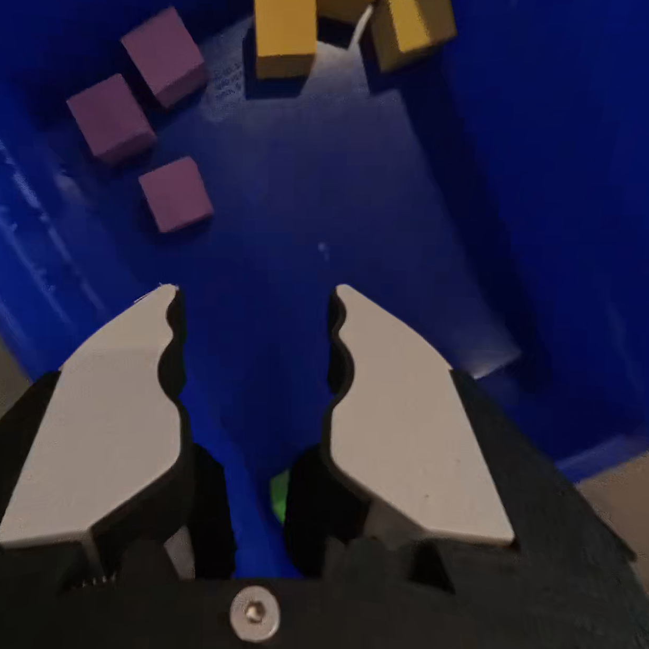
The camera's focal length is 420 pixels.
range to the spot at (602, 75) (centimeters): 16
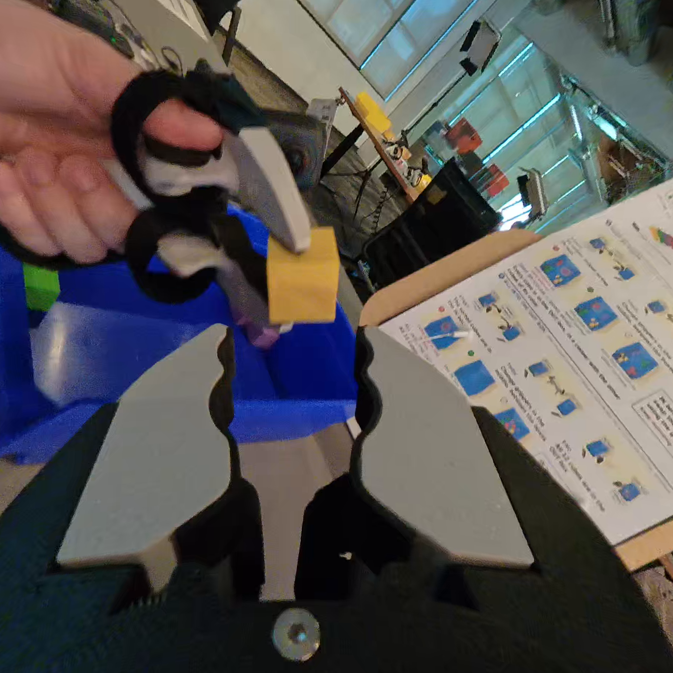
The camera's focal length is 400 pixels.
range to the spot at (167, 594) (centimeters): 5
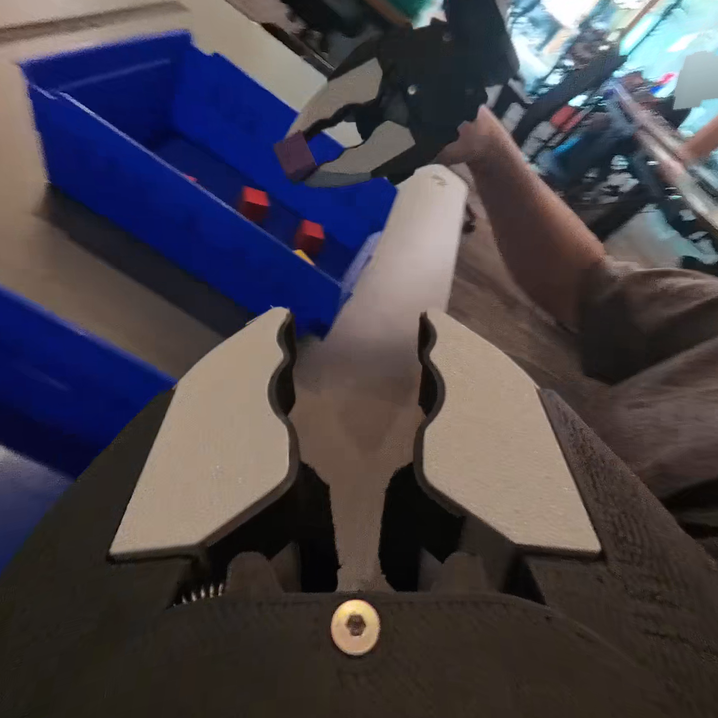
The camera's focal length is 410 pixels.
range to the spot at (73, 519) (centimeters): 7
